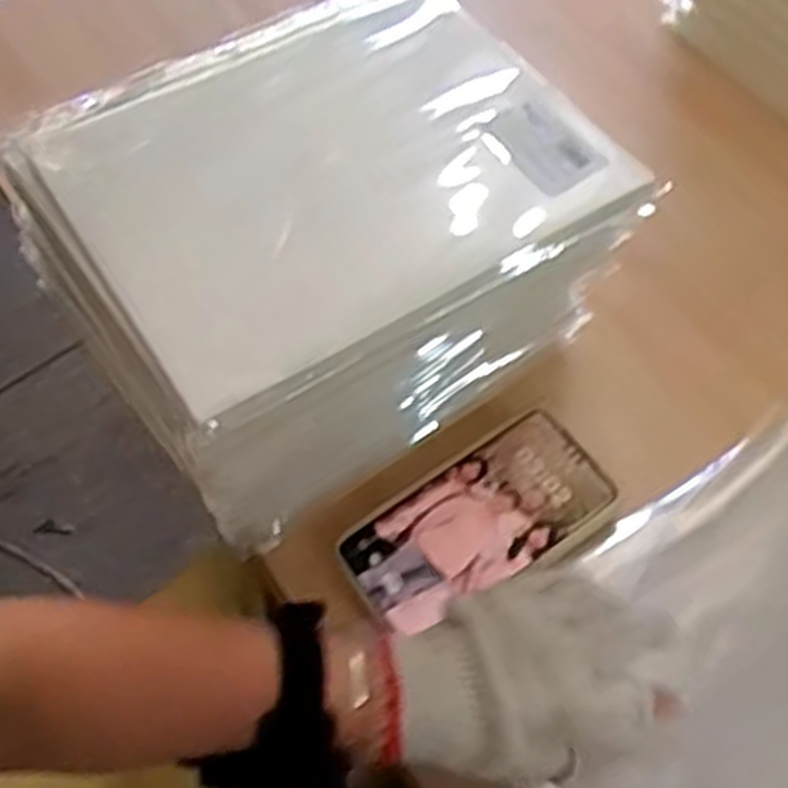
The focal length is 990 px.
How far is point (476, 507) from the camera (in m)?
0.584
